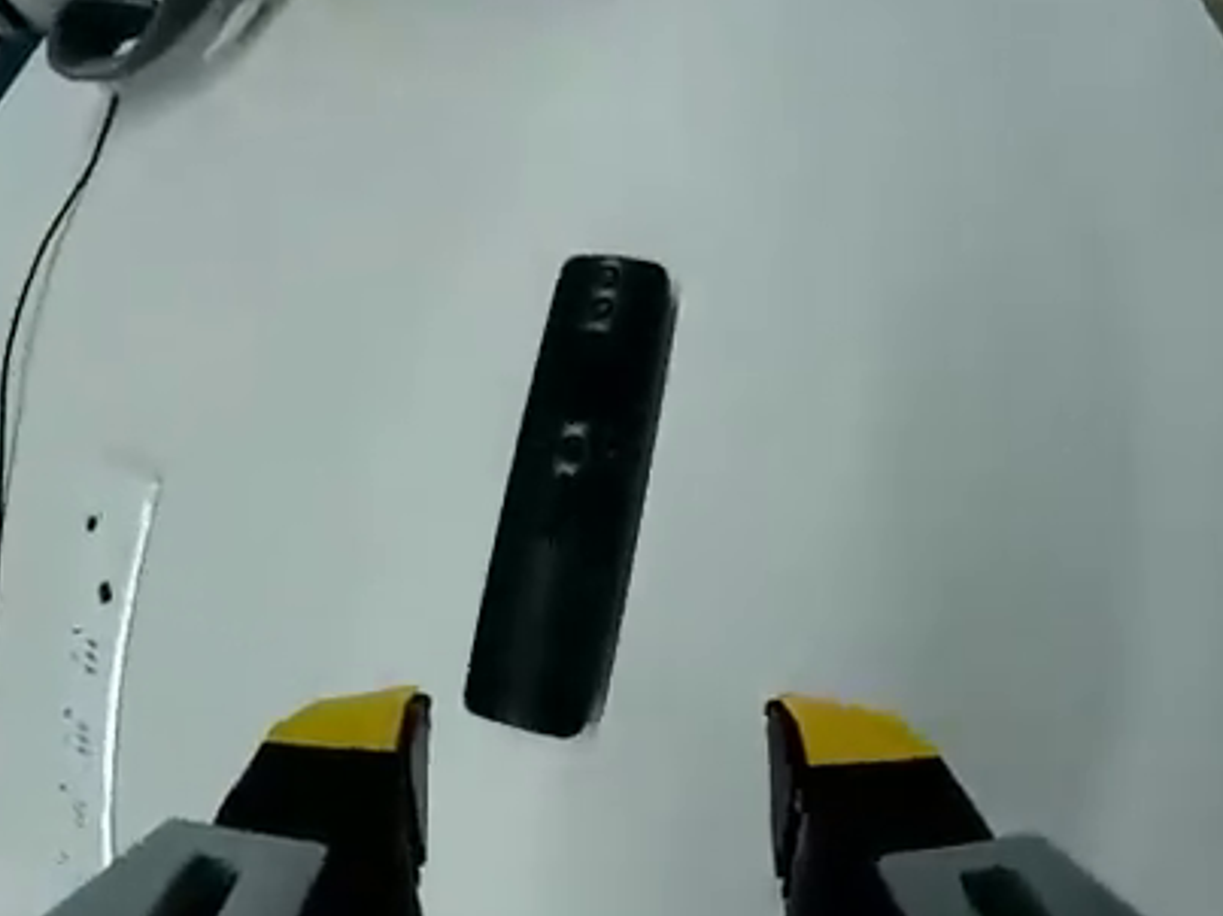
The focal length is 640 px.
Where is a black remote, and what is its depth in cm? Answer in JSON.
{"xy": [569, 517], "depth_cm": 18.7}
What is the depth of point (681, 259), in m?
0.221
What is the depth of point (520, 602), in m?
0.178
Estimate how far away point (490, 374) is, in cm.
21.5
